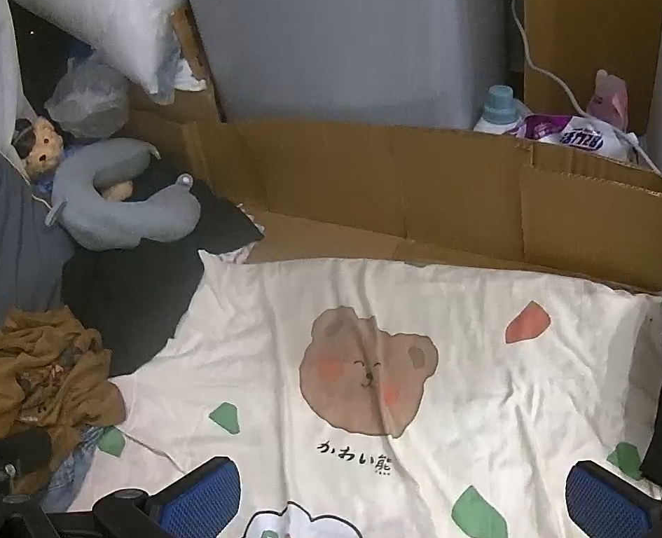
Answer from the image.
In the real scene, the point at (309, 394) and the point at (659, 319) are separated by 0.510 metres, point to point.
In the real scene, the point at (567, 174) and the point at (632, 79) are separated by 0.358 metres, point to point.
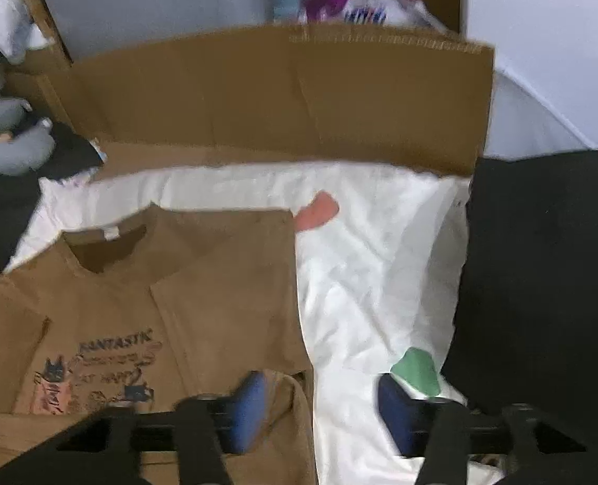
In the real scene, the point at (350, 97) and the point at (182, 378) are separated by 0.391 metres, point to point.
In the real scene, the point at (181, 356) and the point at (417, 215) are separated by 0.320 metres, point to point.
